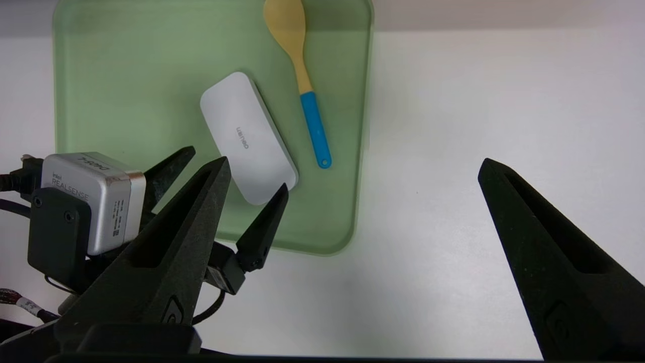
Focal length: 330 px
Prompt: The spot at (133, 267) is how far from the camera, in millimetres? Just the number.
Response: 73

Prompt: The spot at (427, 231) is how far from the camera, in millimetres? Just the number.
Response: 325

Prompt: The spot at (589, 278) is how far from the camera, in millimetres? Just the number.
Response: 69

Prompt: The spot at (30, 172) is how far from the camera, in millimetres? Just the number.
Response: 176

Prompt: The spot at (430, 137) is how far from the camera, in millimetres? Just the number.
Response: 317

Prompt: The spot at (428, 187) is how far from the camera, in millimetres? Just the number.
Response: 321

